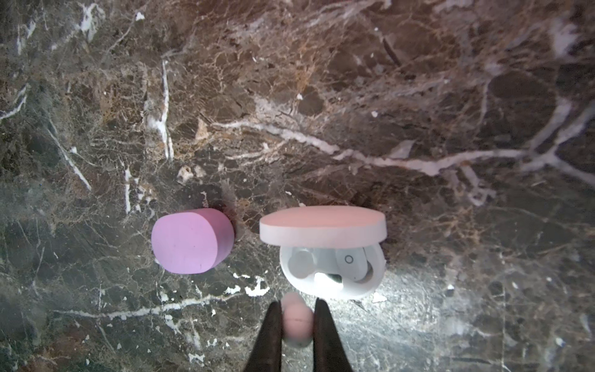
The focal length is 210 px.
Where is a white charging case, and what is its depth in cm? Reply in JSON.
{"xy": [327, 238], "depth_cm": 8.1}
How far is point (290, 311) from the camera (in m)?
0.088
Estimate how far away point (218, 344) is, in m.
0.175
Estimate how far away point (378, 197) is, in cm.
12.2
